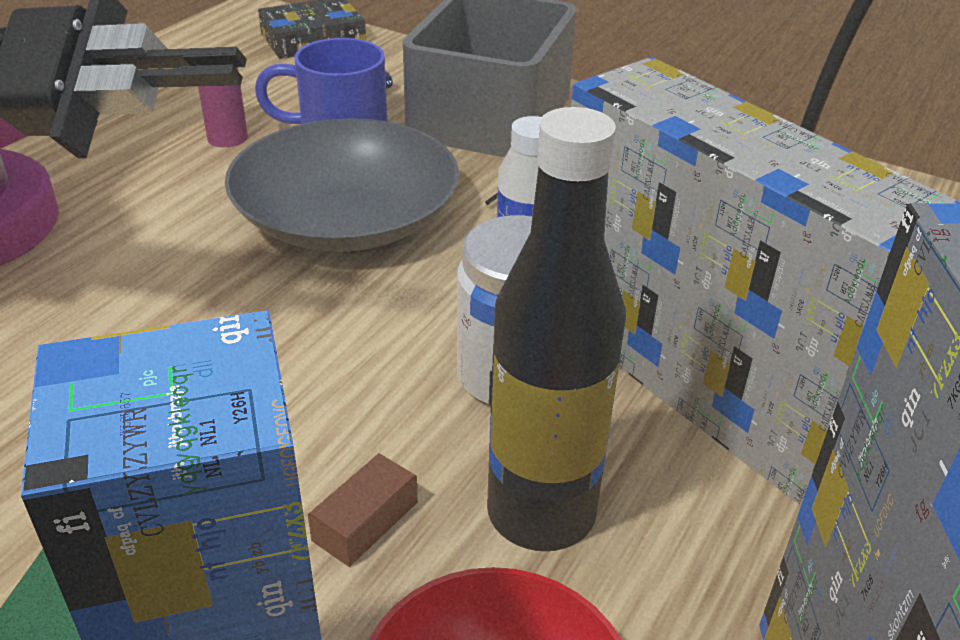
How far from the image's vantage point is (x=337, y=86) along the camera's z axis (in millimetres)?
776

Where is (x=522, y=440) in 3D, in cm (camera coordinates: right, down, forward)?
(2.0, 5.7, 45.7)

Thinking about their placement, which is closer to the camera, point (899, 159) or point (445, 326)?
point (445, 326)

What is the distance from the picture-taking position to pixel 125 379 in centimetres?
29.3

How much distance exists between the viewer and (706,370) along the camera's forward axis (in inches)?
21.66

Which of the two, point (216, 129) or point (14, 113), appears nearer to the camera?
point (14, 113)

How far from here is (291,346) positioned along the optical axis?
62.7 cm

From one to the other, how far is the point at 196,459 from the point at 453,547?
25.8 cm

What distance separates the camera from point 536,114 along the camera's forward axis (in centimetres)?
80.8

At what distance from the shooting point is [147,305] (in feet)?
2.155

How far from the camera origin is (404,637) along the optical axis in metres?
0.438

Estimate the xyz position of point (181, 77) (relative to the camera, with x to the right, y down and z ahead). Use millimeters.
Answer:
(-143, -116, 461)

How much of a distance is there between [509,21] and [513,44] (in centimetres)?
2.2

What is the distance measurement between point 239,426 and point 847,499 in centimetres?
22.9

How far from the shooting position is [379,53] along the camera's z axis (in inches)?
31.90

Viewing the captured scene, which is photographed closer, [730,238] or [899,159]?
[730,238]

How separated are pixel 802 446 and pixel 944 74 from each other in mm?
2434
